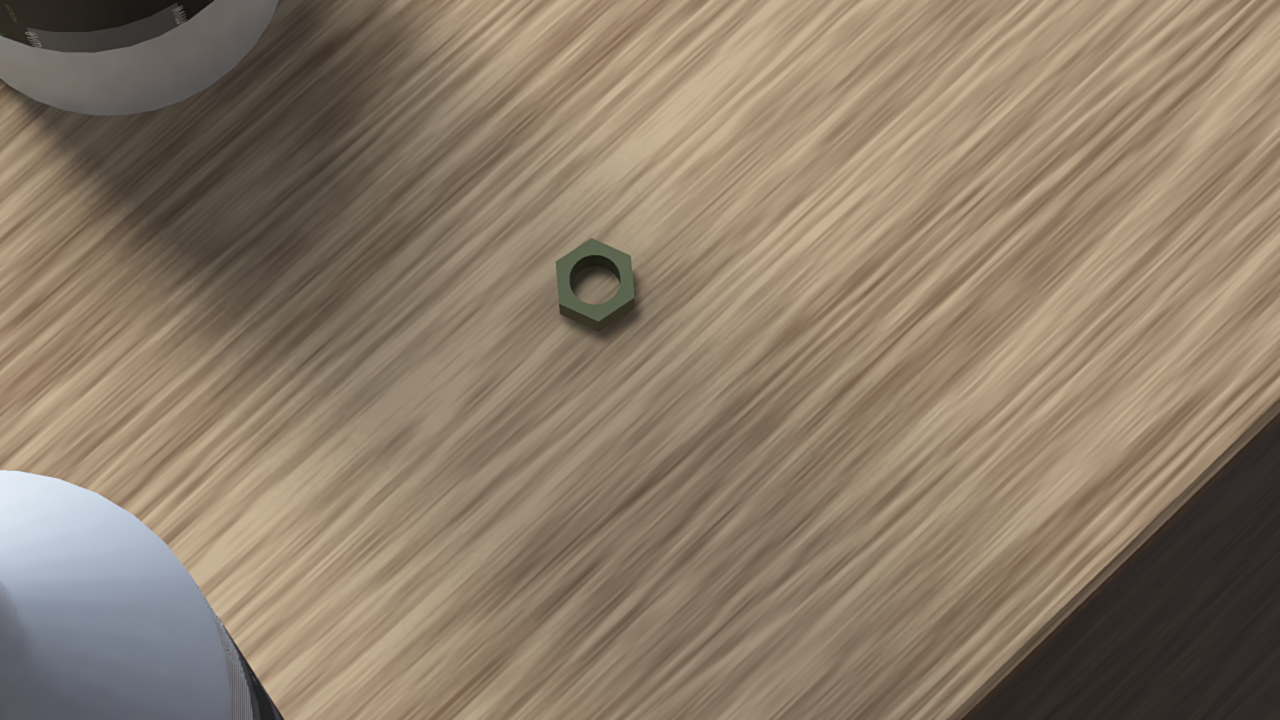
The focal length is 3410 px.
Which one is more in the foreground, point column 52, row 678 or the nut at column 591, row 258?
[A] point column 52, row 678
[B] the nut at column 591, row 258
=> A
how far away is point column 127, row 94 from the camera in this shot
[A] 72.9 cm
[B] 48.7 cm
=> A
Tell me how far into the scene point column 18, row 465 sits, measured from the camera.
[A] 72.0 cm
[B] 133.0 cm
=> A
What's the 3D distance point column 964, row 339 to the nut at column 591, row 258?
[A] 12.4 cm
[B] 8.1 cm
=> B
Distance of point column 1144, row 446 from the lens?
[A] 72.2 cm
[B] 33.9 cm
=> A
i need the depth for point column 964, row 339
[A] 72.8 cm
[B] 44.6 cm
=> A
